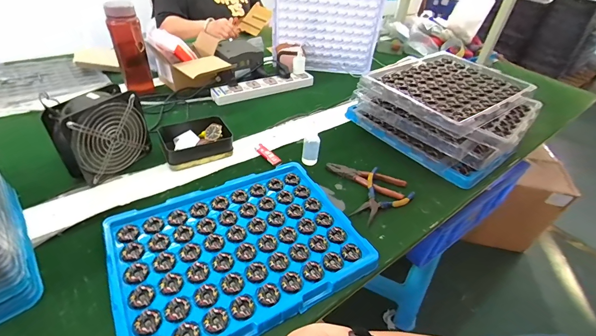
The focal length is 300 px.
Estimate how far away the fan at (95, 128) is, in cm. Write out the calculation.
Edges: (43, 93), (91, 185)
True size ≈ 20.2 cm
Apparent size = √((91 - 43)² + (185 - 93)²) = 104 px
Distance = focal length × true size / apparent size = 300 × 20.2 / 104 = 58.3 cm
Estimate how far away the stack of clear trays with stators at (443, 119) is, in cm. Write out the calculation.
Edges: (362, 75), (503, 162)
True size ≈ 42.3 cm
Apparent size = √((503 - 362)² + (162 - 75)²) = 166 px
Distance = focal length × true size / apparent size = 300 × 42.3 / 166 = 76.4 cm
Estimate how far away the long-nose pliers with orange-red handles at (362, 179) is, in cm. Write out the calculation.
Edges: (326, 168), (405, 196)
True size ≈ 17.9 cm
Apparent size = √((405 - 326)² + (196 - 168)²) = 84 px
Distance = focal length × true size / apparent size = 300 × 17.9 / 84 = 63.9 cm
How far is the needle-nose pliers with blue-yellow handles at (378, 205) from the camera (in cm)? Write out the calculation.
Edges: (350, 216), (414, 193)
True size ≈ 13.5 cm
Apparent size = √((414 - 350)² + (216 - 193)²) = 68 px
Distance = focal length × true size / apparent size = 300 × 13.5 / 68 = 59.6 cm
